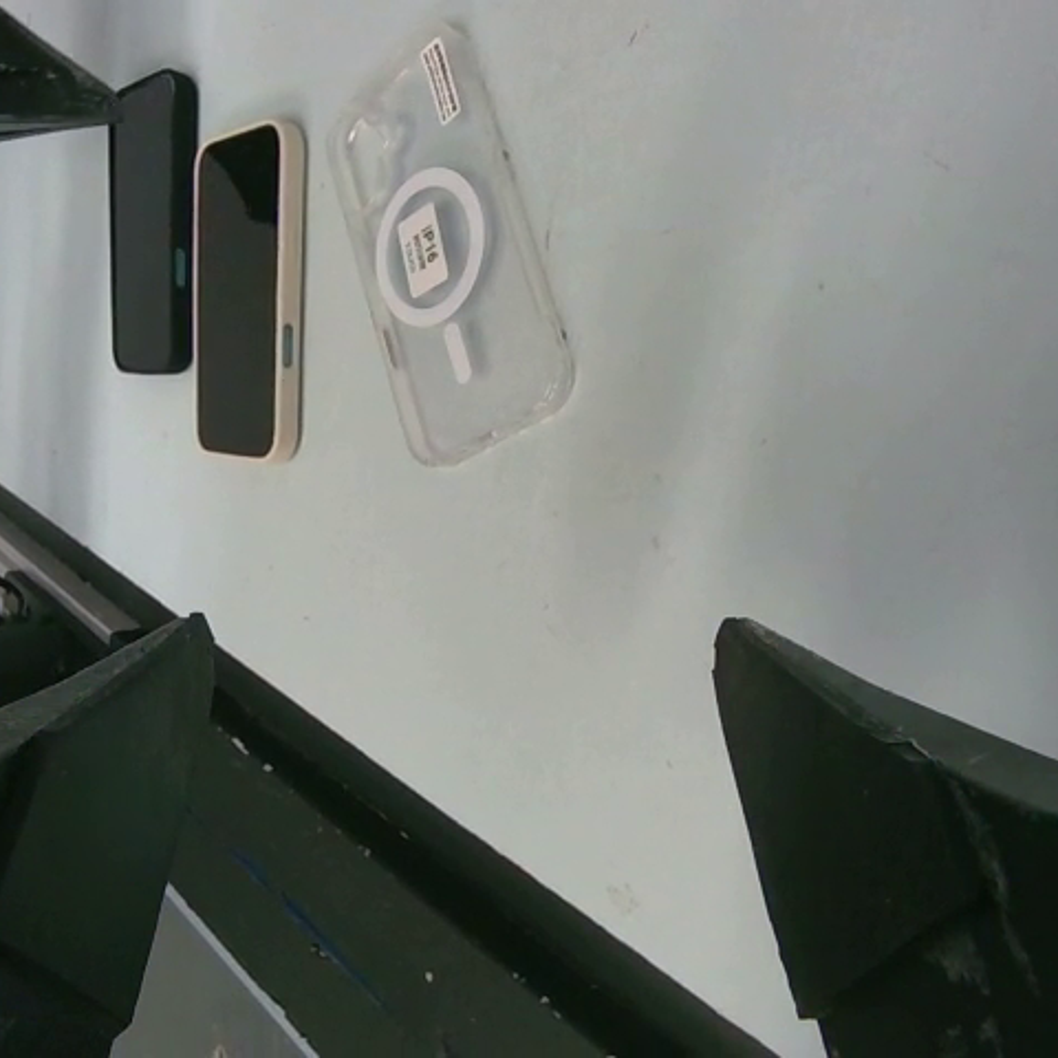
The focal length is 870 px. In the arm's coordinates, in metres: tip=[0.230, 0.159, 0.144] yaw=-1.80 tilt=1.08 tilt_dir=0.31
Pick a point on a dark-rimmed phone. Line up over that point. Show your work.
Dark-rimmed phone: pixel (155, 221)
Spot straight below the gripper: (783, 581)
Error right in the image ≈ -0.323 m
Error up in the image ≈ 0.169 m
Image right, in the arm's axes = (cos(yaw), sin(yaw)) = (cos(-1.80), sin(-1.80)) = (-0.227, -0.974)
Image up, in the arm's axes = (-sin(yaw), cos(yaw)) = (0.974, -0.227)
Move = error right * image right + error up * image up = -0.323 * (-0.227, -0.974) + 0.169 * (0.974, -0.227) = (0.238, 0.276) m
New position = tip + move = (0.230, 0.159) + (0.238, 0.276) = (0.468, 0.435) m
Length of the move = sqrt(0.238^2 + 0.276^2) = 0.364 m
Lined up to begin with (within 0.02 m)? 0.364 >= 0.02, so no
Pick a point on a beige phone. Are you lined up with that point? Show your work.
Beige phone: pixel (245, 289)
Spot straight below the gripper: (783, 581)
Error right in the image ≈ -0.244 m
Error up in the image ≈ 0.121 m
Image right, in the arm's axes = (cos(yaw), sin(yaw)) = (cos(-1.80), sin(-1.80)) = (-0.227, -0.974)
Image up, in the arm's axes = (-sin(yaw), cos(yaw)) = (0.974, -0.227)
Move = error right * image right + error up * image up = -0.244 * (-0.227, -0.974) + 0.121 * (0.974, -0.227) = (0.173, 0.210) m
New position = tip + move = (0.230, 0.159) + (0.173, 0.210) = (0.403, 0.369) m
Length of the move = sqrt(0.173^2 + 0.210^2) = 0.272 m
Lined up (within 0.02 m)? 0.272 >= 0.02, so no
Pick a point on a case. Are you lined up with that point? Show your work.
Case: pixel (450, 252)
Spot straight below the gripper: (783, 581)
Error right in the image ≈ -0.115 m
Error up in the image ≈ 0.112 m
Image right, in the arm's axes = (cos(yaw), sin(yaw)) = (cos(-1.80), sin(-1.80)) = (-0.227, -0.974)
Image up, in the arm's axes = (-sin(yaw), cos(yaw)) = (0.974, -0.227)
Move = error right * image right + error up * image up = -0.115 * (-0.227, -0.974) + 0.112 * (0.974, -0.227) = (0.135, 0.087) m
New position = tip + move = (0.230, 0.159) + (0.135, 0.087) = (0.365, 0.246) m
Length of the move = sqrt(0.135^2 + 0.087^2) = 0.161 m
Lined up (within 0.02 m)? 0.161 >= 0.02, so no
